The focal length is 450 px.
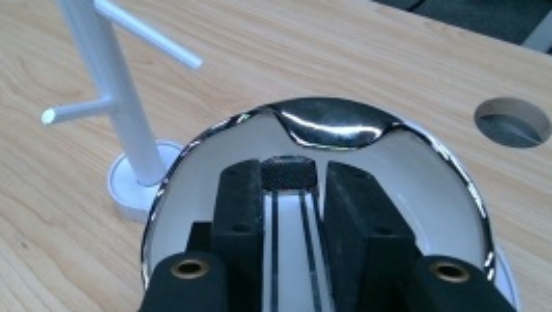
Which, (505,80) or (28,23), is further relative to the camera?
(28,23)

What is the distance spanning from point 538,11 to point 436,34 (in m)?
1.322

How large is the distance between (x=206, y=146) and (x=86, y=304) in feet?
0.448

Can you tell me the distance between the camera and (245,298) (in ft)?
0.256

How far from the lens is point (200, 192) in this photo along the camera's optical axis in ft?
0.653

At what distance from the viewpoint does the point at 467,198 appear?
0.163m

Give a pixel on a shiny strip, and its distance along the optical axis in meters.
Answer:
(289,288), 0.084 meters

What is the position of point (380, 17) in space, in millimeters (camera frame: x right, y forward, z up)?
(93, 413, 122)

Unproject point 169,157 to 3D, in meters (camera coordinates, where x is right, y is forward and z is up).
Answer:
(-0.072, 0.302, -0.001)

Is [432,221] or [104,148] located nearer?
[432,221]

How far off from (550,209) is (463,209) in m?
0.145

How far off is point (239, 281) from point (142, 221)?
0.224m

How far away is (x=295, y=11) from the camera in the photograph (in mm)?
430

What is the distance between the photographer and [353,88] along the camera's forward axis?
35.5 centimetres

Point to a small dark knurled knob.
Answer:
(289, 173)

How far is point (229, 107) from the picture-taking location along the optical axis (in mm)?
352

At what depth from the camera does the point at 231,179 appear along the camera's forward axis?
0.320 ft

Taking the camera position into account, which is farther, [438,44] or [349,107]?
[438,44]

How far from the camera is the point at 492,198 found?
0.923ft
